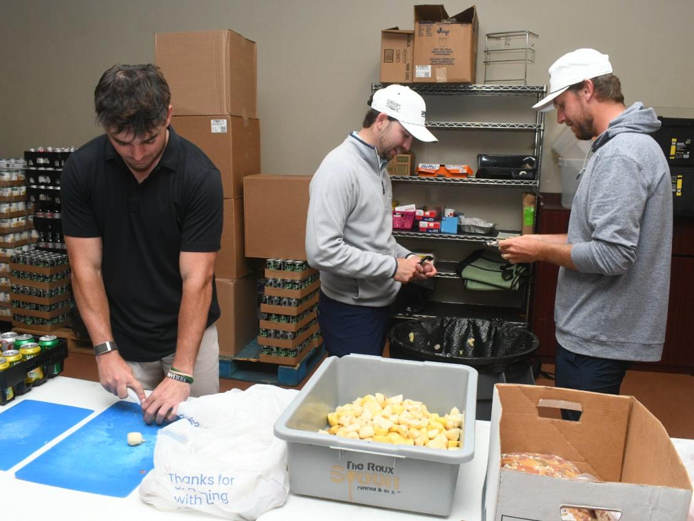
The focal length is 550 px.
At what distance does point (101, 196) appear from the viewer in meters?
1.56

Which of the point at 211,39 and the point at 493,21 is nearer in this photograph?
the point at 211,39

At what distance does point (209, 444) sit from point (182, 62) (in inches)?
100

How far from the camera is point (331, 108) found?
12.9 feet

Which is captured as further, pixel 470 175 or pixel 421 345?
pixel 470 175

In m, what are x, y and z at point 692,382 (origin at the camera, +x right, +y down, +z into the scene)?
(2.09, 0.74, 3.30)

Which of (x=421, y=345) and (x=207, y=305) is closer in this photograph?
(x=207, y=305)

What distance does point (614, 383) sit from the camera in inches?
65.6

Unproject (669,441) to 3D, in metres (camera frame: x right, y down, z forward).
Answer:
(0.52, 0.29, 0.88)

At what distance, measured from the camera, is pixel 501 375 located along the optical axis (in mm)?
2072

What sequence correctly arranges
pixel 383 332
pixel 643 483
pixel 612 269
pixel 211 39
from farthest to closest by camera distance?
pixel 211 39 > pixel 383 332 > pixel 612 269 > pixel 643 483

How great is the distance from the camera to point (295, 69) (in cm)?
392

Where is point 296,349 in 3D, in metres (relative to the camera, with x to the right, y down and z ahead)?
(-0.29, 0.52, 3.25)

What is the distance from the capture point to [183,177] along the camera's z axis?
155 cm

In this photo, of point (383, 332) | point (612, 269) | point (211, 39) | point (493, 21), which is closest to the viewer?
point (612, 269)

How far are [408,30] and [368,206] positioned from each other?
6.01ft

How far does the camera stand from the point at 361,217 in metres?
2.01

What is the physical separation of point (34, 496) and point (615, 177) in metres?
1.57

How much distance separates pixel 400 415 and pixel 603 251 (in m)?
0.78

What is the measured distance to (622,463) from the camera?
1091 millimetres

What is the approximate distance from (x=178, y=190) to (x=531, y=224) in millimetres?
2478

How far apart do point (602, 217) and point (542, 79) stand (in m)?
2.41

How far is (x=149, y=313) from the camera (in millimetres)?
1638
